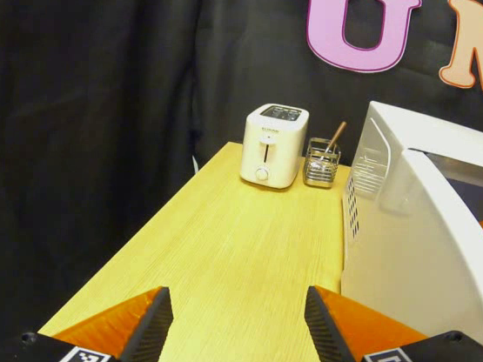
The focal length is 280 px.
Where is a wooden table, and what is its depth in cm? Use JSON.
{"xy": [225, 270], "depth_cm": 37.5}
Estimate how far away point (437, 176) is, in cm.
21.0
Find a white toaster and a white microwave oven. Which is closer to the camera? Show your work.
White toaster: at (273, 145), depth: about 54.9 cm
White microwave oven: at (425, 217), depth: about 18.4 cm
Comparison: 18.4 < 54.9
Closer: white microwave oven
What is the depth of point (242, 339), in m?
0.270
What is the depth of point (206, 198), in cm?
54.0
